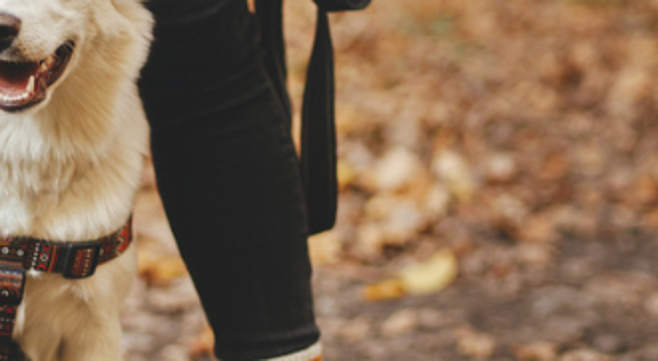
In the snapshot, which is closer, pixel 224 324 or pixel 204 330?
pixel 224 324

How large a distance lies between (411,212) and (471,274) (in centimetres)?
49

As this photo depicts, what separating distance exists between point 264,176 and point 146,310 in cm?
179

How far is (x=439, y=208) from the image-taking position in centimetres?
438

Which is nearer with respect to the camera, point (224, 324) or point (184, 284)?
point (224, 324)

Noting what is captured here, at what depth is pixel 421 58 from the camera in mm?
5993

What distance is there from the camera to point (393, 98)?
215 inches

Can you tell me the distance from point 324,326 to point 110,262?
5.90 ft

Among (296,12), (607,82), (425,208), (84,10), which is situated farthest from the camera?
(607,82)

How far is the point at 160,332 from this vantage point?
3.49 metres

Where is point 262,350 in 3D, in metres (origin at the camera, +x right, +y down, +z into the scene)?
(-0.13, 0.33, 1.99)

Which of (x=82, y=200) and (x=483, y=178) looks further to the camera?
(x=483, y=178)

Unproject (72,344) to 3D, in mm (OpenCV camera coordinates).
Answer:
(-468, 299, 1879)

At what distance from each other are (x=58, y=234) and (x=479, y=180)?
10.2 ft

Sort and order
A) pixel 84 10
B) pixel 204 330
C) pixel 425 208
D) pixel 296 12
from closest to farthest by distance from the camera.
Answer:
pixel 84 10 → pixel 296 12 → pixel 204 330 → pixel 425 208

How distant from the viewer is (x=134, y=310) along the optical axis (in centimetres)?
366

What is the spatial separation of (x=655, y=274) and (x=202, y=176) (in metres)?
2.43

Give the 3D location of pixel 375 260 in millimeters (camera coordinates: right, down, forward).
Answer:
(184, 315, 4086)

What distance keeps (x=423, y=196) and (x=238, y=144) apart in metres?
2.57

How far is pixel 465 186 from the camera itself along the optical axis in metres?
4.56

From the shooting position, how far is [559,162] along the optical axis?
487 centimetres

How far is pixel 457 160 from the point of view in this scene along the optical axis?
4777 mm

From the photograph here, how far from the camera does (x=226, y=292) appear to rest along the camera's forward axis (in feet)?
6.60
